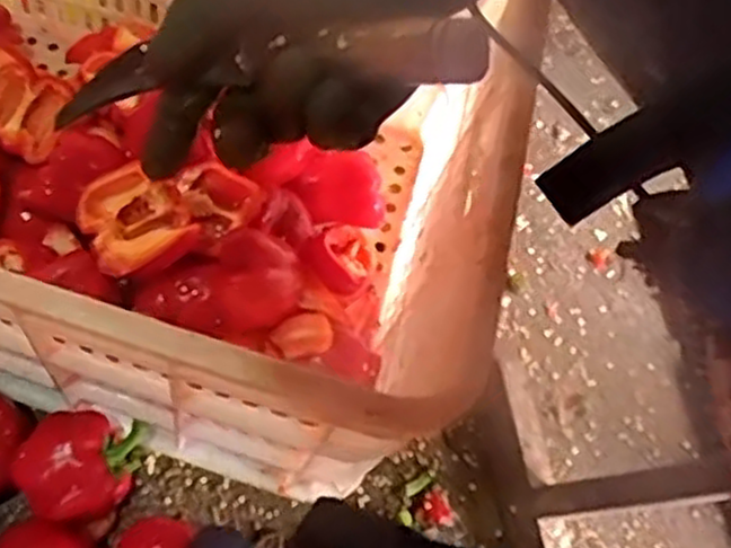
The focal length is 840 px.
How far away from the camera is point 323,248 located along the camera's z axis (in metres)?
0.633

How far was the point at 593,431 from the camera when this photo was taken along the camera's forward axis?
2.348 feet

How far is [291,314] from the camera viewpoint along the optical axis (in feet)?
1.983

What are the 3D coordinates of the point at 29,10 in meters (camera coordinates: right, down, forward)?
(-0.315, -0.248, 0.726)

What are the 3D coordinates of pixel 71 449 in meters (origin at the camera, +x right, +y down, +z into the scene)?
(-0.197, 0.118, 0.552)

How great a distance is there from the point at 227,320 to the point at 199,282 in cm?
3.7

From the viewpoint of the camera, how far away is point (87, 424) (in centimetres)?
57.7

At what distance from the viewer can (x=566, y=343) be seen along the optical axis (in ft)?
2.417

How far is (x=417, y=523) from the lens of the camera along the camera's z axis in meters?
0.651

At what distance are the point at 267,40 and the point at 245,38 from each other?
12mm

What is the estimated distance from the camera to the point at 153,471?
628 mm

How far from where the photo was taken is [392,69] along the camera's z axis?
1.058 ft

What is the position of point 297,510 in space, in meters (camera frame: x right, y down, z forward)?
(-0.054, 0.170, 0.637)

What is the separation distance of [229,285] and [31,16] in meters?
0.367

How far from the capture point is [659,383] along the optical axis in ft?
2.425
